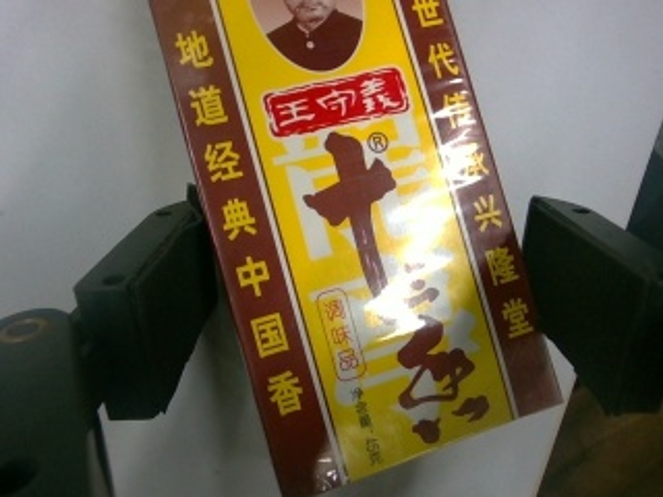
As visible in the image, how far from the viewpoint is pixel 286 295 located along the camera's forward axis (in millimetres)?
82

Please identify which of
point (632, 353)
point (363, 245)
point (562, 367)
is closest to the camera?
point (632, 353)

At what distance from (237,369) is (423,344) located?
0.143 ft

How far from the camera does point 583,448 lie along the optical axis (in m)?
0.179

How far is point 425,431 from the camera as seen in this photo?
84 mm

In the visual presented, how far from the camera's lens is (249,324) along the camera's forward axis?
3.18 inches

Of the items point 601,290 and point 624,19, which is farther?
point 624,19

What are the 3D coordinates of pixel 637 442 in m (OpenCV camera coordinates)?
(0.119, 0.075, 0.171)

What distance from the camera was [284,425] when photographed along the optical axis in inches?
3.16

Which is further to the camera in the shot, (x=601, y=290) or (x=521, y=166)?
(x=521, y=166)

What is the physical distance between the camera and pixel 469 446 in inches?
4.34

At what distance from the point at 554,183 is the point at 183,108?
0.096m

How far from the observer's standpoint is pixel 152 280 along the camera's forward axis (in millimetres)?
67

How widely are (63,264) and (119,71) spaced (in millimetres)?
46

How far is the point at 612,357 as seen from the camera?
6.8 cm

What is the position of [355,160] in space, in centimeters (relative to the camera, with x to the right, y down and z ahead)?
(0.5, -1.7, 8.6)

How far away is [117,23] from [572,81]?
12.0cm

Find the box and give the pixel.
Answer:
(367,257)
